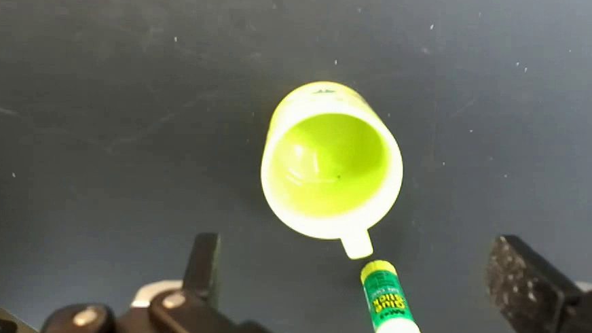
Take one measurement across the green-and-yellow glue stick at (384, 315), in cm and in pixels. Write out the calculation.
True size ≈ 2.9 cm
Edges: (371, 320), (409, 306)
Size in pixels = sqrt((409 - 371)^2 + (320 - 306)^2) = 40 px
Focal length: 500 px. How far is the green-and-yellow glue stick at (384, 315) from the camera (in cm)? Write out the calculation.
Distance = focal length * true size / size in pixels = 500 * 2.9 / 40 = 36.2 cm
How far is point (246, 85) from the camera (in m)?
0.38
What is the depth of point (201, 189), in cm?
41.2
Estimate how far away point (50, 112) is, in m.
0.39
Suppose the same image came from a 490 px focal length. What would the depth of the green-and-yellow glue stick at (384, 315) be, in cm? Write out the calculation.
Distance = focal length * true size / size in pixels = 490 * 2.9 / 40 = 35.5 cm
